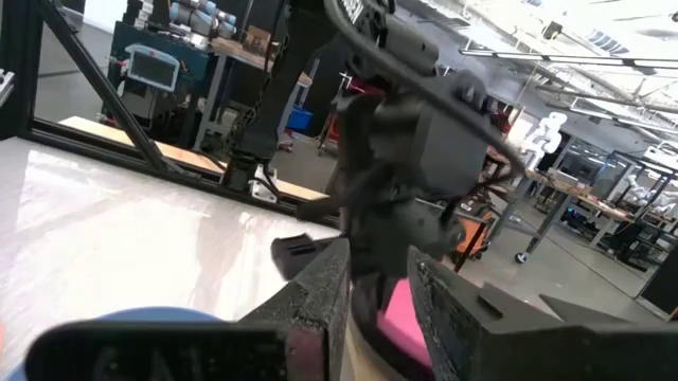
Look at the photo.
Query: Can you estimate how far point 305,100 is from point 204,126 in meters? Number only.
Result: 1.39
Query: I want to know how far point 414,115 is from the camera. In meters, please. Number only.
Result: 0.22
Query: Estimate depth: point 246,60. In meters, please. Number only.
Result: 2.30
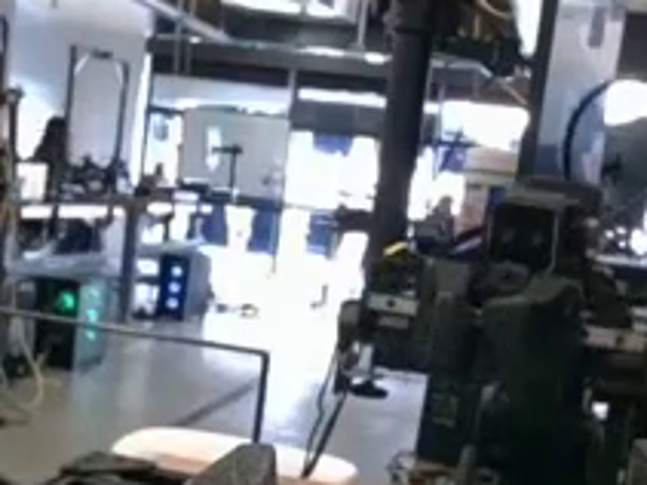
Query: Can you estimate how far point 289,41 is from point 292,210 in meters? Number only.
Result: 0.92
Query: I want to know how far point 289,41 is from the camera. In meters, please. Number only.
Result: 5.15
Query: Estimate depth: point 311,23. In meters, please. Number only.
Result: 5.17
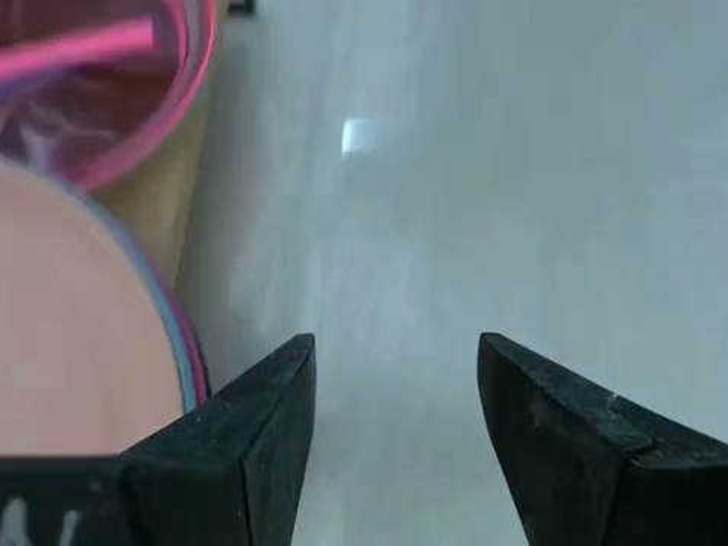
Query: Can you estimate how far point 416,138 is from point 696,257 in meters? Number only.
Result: 0.16
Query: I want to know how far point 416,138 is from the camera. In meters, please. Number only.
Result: 0.27
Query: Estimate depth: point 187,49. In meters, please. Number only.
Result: 0.21
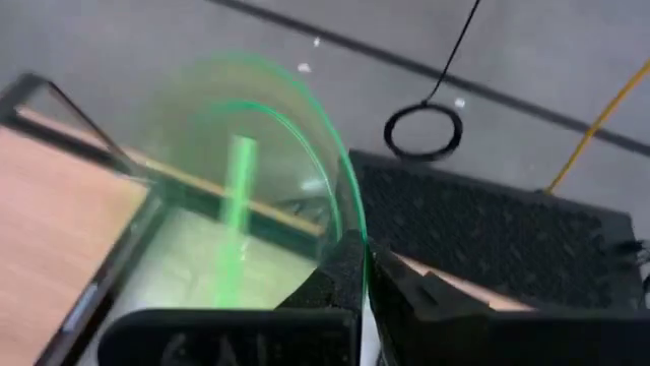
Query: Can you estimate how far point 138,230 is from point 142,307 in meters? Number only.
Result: 0.06
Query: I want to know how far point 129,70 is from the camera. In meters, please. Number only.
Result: 1.12
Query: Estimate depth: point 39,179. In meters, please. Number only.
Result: 0.26
